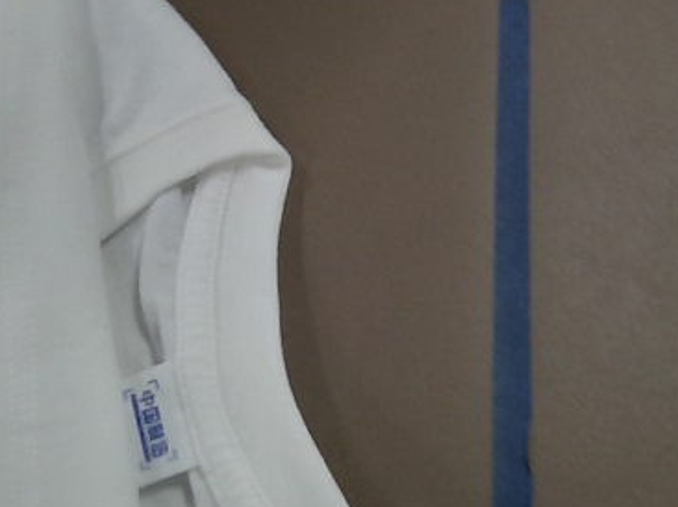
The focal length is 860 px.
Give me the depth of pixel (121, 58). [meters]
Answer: 0.273
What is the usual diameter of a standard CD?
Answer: A standard CD is 12 centimetres across.
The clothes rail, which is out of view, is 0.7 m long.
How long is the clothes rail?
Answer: 0.7 m
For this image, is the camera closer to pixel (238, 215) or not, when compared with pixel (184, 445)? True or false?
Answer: False.
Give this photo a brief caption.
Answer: White garment beside a blue strip
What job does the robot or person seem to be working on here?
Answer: Probably handling or folding clothing
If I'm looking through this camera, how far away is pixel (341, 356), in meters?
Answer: 0.229
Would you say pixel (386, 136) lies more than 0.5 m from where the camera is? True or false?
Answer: False.
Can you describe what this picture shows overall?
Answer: A white garment with stitched edges lies on the left side of a plain brown surface, with a small white tag with blue printing showing inside it. A blue strip, which looks like tape, runs up and down the surface on the right.
